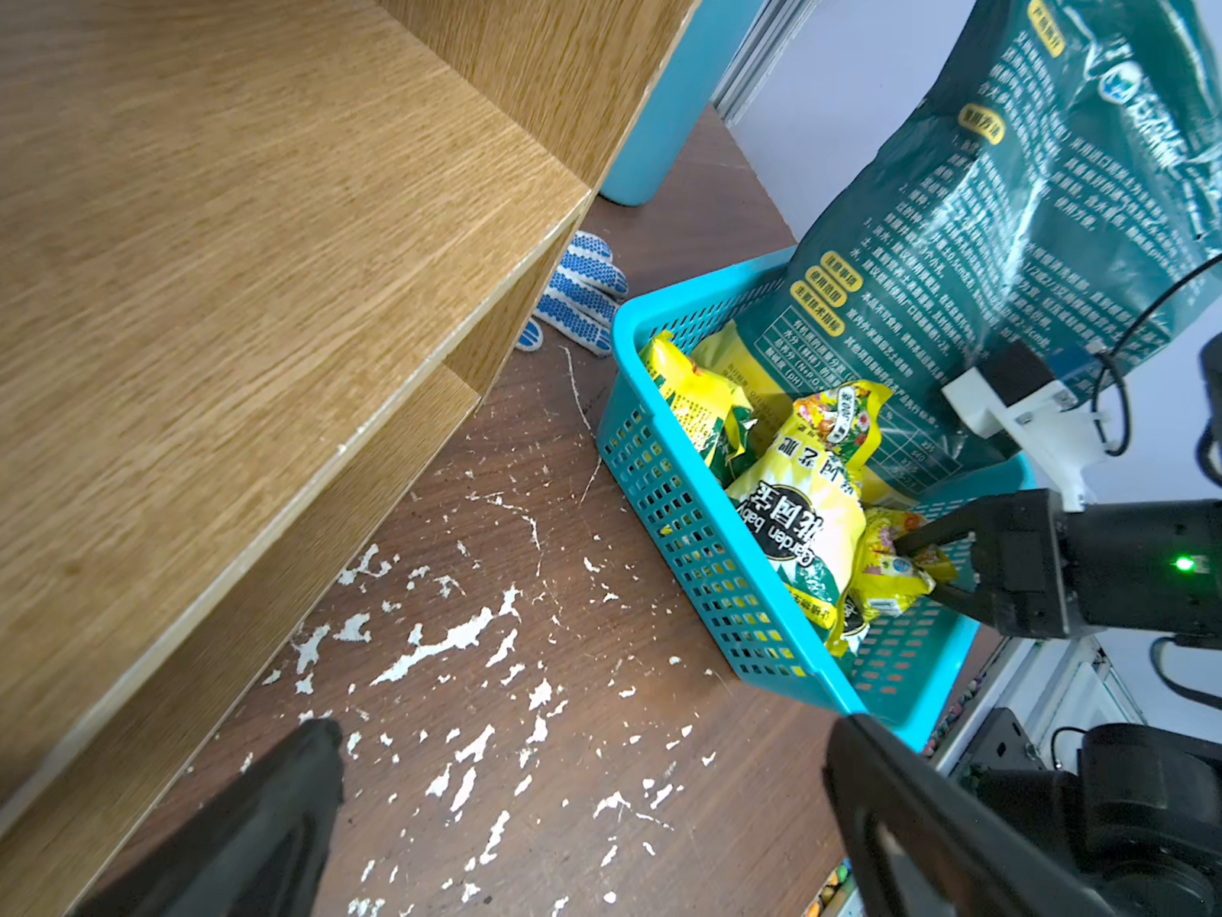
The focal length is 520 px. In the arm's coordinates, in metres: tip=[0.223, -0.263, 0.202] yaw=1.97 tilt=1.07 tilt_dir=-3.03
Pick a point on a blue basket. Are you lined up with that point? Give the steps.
Blue basket: pixel (893, 682)
Spot straight below the gripper: (392, 763)
Offset right in the picture ≈ 0.253 m
Offset up in the picture ≈ 0.036 m
Picture right, in the arm's axes = (cos(yaw), sin(yaw)) = (cos(1.97), sin(1.97)) = (-0.389, 0.921)
Picture up, in the arm's axes = (-sin(yaw), cos(yaw)) = (-0.921, -0.389)
Move = offset right × picture right + offset up × picture up = 0.253 × (-0.389, 0.921) + 0.036 × (-0.921, -0.389) = (-0.132, 0.219) m
Goal = tip + move = (0.223, -0.263) + (-0.132, 0.219) = (0.091, -0.044) m
Length of the move = √((-0.132)² + 0.219²) = 0.256 m
Lined up (within 0.02 m)? 0.256 ≥ 0.02, so no
